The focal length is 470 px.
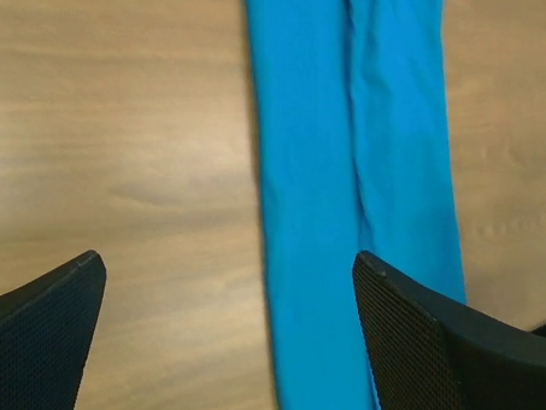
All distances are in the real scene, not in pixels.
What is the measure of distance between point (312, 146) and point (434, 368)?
259mm

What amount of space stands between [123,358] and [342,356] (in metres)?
0.16

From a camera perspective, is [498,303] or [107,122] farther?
[498,303]

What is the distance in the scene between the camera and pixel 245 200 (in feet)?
1.04

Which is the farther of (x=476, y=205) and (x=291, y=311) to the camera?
(x=476, y=205)

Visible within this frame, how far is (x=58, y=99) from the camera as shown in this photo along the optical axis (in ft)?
0.84

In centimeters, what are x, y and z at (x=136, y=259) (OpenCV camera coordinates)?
(-8.2, 3.3, 27.9)

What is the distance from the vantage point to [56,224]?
0.26 meters

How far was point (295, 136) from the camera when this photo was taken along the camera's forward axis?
1.077 ft

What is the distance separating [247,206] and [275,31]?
0.12m

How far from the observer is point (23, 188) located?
0.25 metres

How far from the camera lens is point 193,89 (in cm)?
29.9

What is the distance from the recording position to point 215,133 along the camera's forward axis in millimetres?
307

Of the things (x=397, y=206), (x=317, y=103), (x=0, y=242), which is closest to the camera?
(x=0, y=242)

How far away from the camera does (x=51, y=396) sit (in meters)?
0.11

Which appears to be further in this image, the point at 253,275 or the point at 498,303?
the point at 498,303

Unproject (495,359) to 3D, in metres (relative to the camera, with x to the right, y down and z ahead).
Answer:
(0.031, 0.021, 0.067)

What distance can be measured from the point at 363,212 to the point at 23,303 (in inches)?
11.48

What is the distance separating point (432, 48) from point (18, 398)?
1.300ft

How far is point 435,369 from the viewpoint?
86mm

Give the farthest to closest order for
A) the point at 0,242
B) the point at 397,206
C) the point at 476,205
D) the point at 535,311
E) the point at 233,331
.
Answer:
the point at 535,311, the point at 476,205, the point at 397,206, the point at 233,331, the point at 0,242

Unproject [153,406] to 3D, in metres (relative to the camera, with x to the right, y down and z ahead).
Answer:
(-0.073, 0.123, 0.284)

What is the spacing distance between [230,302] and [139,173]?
0.10 meters
